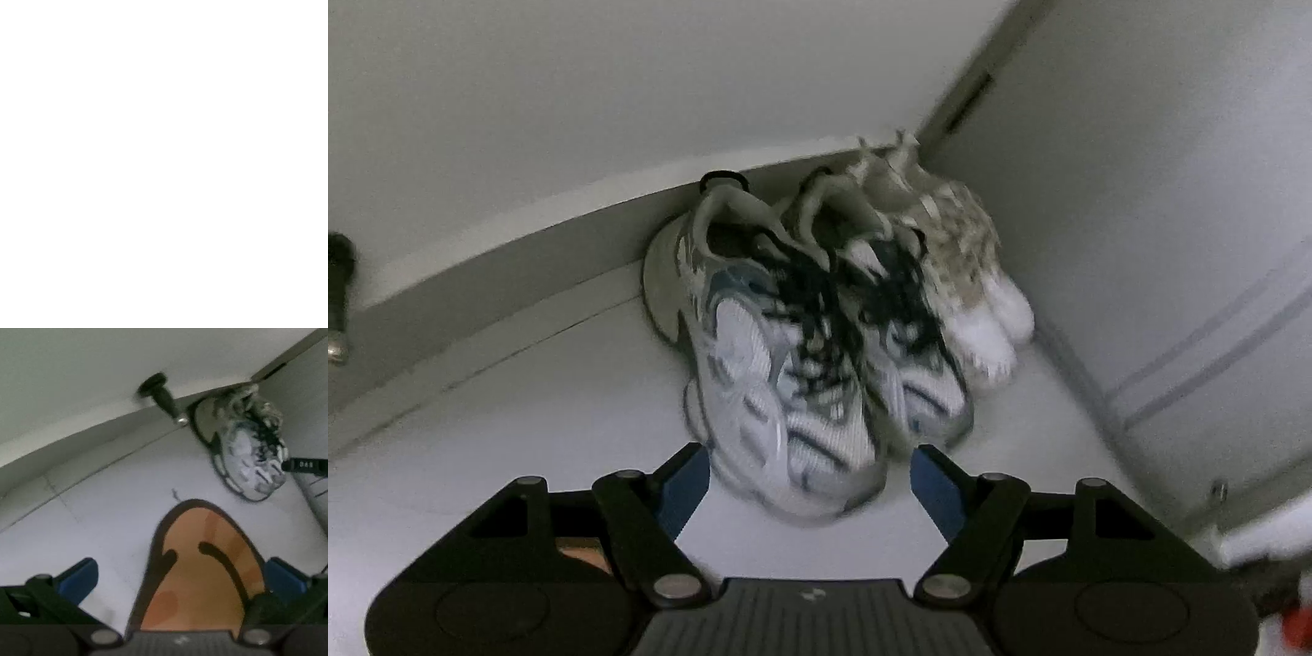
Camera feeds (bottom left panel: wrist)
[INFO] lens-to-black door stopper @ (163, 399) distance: 0.315 metres
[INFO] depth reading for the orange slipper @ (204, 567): 0.405 metres
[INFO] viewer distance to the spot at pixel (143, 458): 0.432 metres
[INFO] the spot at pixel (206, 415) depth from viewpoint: 0.548 metres
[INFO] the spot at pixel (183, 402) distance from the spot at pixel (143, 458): 0.147 metres
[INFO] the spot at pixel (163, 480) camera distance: 0.439 metres
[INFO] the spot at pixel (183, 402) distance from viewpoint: 0.481 metres
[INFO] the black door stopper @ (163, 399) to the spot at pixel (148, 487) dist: 0.148 metres
